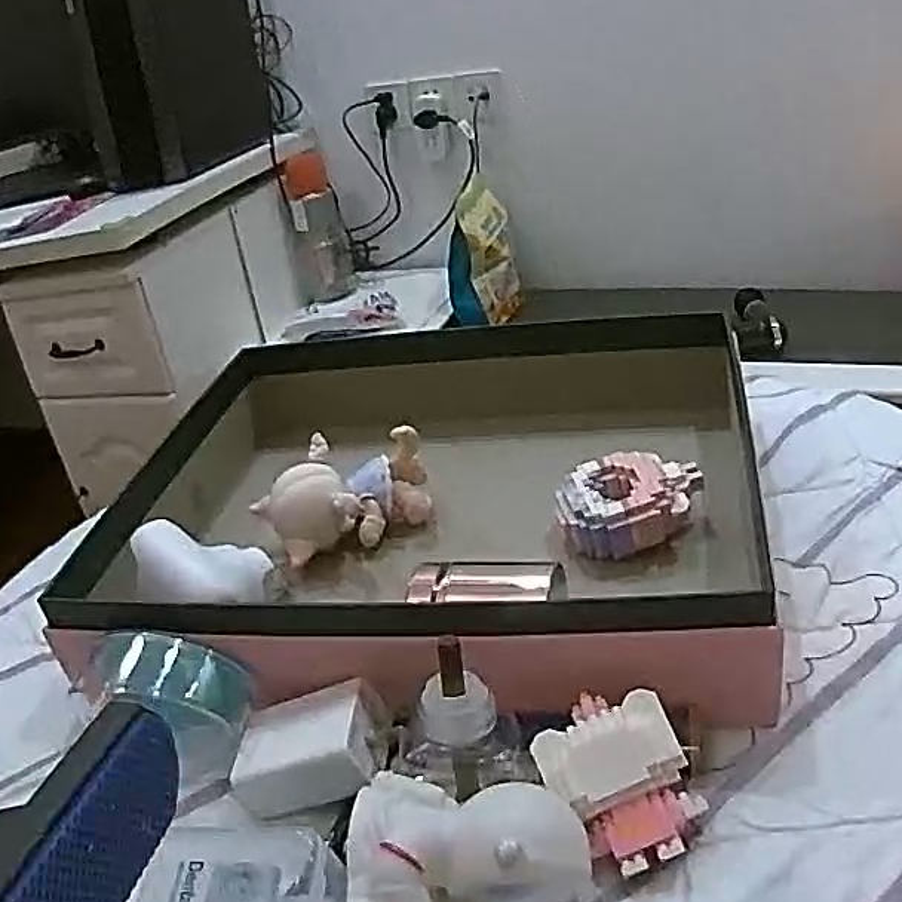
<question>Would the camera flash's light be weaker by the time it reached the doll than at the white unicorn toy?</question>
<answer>yes</answer>
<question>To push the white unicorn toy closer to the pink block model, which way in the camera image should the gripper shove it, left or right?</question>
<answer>right</answer>
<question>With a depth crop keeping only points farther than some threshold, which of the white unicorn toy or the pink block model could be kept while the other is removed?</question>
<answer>the pink block model</answer>
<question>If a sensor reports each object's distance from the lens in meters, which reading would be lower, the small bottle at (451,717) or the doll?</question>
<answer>the small bottle</answer>
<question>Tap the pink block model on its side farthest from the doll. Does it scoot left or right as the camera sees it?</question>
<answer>left</answer>
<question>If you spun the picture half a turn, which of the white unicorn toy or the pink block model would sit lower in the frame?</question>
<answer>the pink block model</answer>
